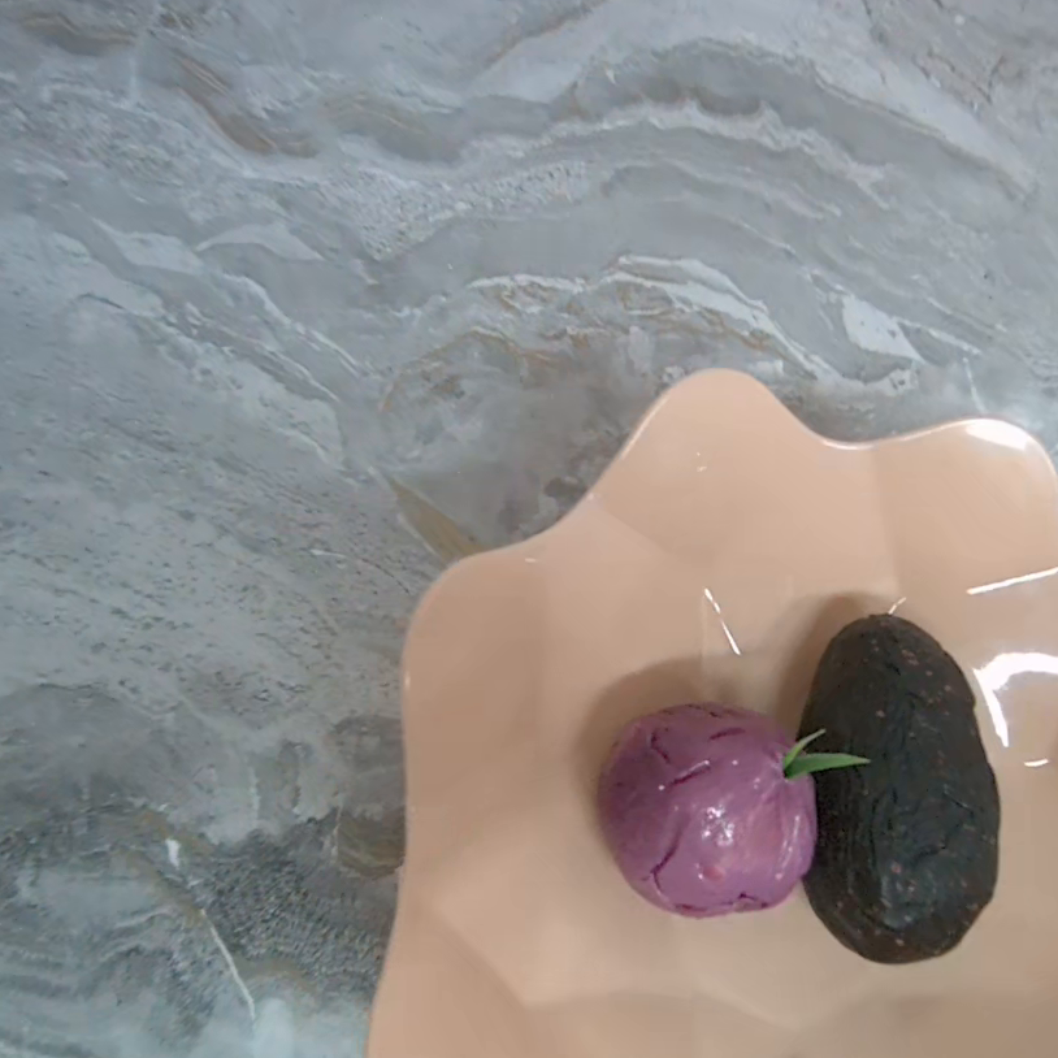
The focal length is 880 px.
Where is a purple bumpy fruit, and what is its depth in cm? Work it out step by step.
Location: (703, 812)
Endpoints: (600, 825), (814, 794)
Apparent span = √((814 − 600)² + (825 − 794)²) = 216 px
Real span ≈ 5.6 cm
Depth = focal length × real span ÷ apparent span = 880 × 5.6 ÷ 216 = 22.8 cm
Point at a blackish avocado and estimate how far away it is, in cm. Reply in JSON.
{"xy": [900, 796], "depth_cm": 22.9}
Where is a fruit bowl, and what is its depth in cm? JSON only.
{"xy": [589, 1035], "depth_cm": 22.4}
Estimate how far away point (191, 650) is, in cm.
24.8
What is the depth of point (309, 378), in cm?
27.7
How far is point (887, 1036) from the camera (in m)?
0.261
